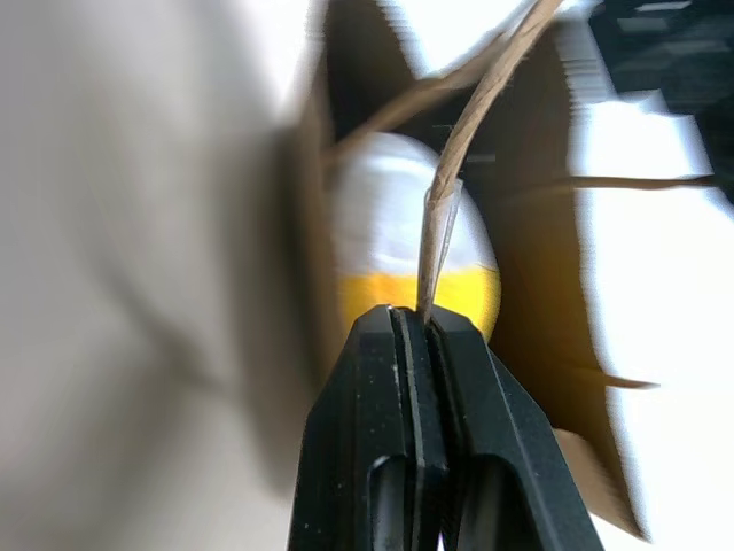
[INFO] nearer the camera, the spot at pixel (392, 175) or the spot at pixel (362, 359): The spot at pixel (362, 359)
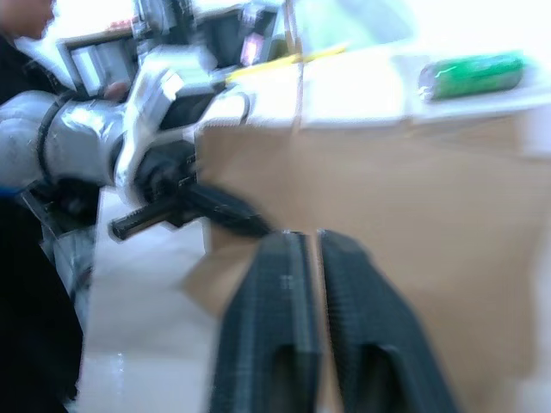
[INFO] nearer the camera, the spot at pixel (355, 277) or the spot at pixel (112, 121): The spot at pixel (355, 277)
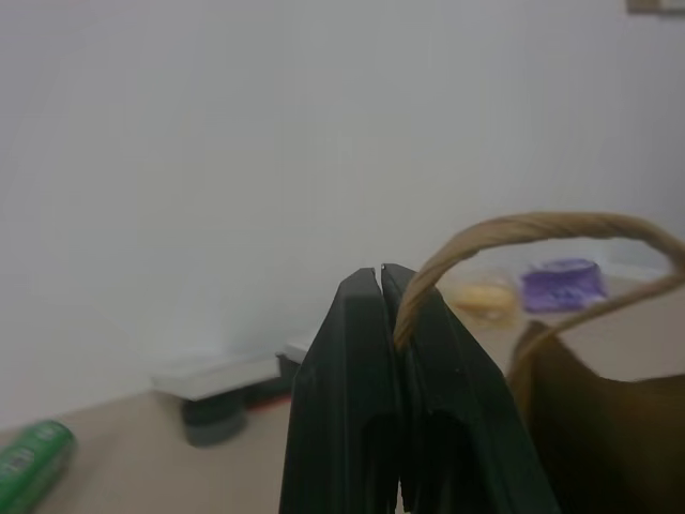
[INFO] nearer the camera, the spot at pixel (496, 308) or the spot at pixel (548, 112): The spot at pixel (496, 308)
